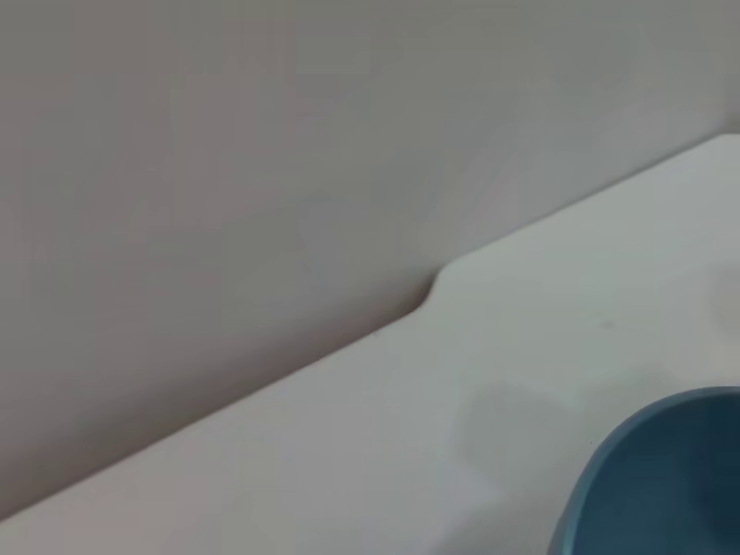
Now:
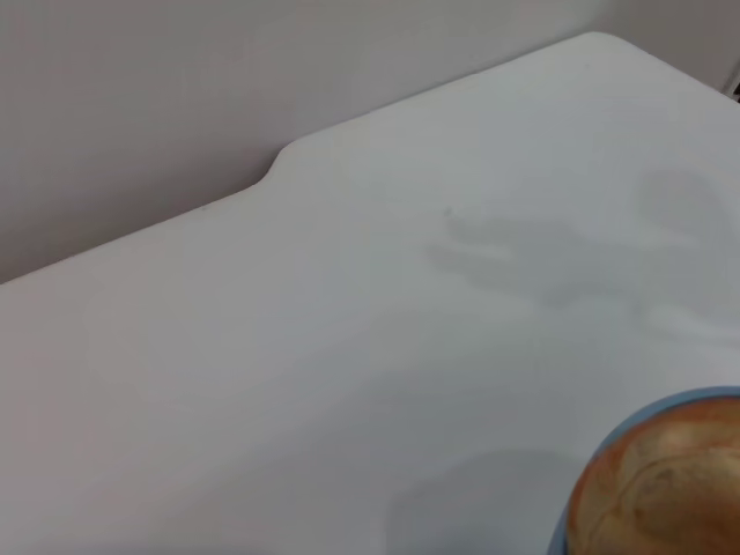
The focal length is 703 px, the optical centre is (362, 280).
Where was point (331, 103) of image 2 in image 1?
[479, 229]
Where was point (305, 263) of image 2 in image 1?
[473, 383]
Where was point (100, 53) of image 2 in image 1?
[294, 210]
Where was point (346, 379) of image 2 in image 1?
[530, 502]
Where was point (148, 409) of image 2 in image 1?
[349, 533]
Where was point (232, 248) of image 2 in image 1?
[404, 371]
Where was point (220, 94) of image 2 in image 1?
[386, 232]
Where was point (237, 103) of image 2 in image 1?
[400, 238]
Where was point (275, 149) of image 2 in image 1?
[430, 275]
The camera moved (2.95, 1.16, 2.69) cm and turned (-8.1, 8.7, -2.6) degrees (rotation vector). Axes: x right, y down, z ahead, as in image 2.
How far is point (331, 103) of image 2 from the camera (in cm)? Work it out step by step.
Match in image 1: (479, 229)
Lens distortion: small
Corrected for the turn = (479, 229) rotated by (8.1, -8.7, 2.6) degrees = (377, 132)
Parallax in x = 377 - 331 = 46 px
Pixels from centre = 377 - 362 = 15 px
Depth = (focal length × move right - pixels from centre × move ahead) / parallax = (703 × 2.95 - 15 × 2.69) / 46 = (2073.85 - 40.35) / 46 = 2033.5 / 46 = 44.2 cm
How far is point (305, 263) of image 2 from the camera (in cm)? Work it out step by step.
Match in image 1: (473, 383)
Lens distortion: small
Corrected for the turn = (473, 383) rotated by (8.1, -8.7, 2.6) degrees = (362, 285)
Parallax in x = 362 - 305 = 57 px
Pixels from centre = 362 - 362 = 0 px
Depth = (focal length × move right - pixels from centre × move ahead) / parallax = (703 × 2.95 - 0 × 2.69) / 57 = (2073.85 - 0) / 57 = 2073.85 / 57 = 36.4 cm
